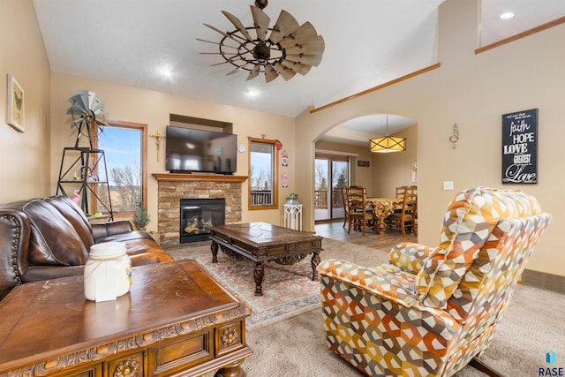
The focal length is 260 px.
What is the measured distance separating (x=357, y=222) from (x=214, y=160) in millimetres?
3618

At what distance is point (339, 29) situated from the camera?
3736 mm

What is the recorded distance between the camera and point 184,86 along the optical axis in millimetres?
4707

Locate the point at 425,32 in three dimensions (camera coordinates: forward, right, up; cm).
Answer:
(383, 210, 230)

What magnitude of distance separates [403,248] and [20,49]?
145 inches

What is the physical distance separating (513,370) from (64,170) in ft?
17.9

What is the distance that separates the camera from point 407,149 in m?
8.02

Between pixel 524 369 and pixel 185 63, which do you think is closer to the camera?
pixel 524 369

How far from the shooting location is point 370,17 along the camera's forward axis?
11.6 ft

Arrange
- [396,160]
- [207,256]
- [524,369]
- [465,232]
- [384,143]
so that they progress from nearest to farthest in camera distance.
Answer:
[465,232]
[524,369]
[207,256]
[384,143]
[396,160]

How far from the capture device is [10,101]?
1.98 meters

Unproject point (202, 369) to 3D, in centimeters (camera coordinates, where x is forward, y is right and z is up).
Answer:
(79, -24, -55)

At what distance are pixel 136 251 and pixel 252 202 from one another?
142 inches

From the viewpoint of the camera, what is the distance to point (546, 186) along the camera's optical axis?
2713 mm

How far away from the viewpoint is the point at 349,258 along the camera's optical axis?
390cm

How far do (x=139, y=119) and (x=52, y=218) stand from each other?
355 cm

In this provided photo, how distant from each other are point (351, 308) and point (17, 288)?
4.82ft

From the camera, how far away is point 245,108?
563cm

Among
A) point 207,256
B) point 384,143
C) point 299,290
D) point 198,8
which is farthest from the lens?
point 384,143

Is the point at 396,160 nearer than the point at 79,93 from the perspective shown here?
No

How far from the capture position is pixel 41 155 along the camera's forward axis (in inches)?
129

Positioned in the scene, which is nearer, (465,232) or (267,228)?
(465,232)

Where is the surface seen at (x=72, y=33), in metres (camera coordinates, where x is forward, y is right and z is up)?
(3.37, -2.72, 2.01)
